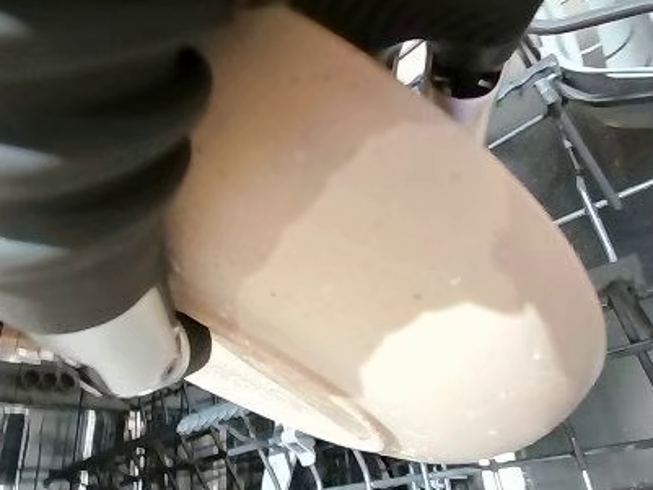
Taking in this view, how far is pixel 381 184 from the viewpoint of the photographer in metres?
0.073

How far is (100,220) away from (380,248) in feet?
0.126

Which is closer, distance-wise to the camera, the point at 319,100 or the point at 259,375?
the point at 319,100

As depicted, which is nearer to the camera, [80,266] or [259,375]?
[80,266]

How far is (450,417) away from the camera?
92 mm

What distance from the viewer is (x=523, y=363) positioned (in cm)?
8.7

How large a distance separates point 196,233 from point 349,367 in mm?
33

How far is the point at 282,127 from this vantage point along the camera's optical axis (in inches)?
2.74

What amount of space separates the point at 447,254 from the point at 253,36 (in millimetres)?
39

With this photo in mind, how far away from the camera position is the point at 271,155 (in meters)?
0.070

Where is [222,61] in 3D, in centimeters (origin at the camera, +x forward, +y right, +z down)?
(6.6, -1.3, -2.2)

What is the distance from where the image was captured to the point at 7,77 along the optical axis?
0.041m

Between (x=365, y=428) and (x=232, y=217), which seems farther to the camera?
(x=365, y=428)

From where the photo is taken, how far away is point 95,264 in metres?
0.060

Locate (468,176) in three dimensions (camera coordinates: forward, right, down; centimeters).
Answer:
(7.7, 2.0, -0.9)

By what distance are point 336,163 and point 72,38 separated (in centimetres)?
3.7

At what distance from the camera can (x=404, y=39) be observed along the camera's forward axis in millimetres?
79

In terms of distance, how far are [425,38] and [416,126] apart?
1.5 cm

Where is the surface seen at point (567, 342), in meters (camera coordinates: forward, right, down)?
(0.089, 0.040, 0.017)

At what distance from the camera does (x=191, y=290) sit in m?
0.081

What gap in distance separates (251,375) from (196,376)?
0.075 ft
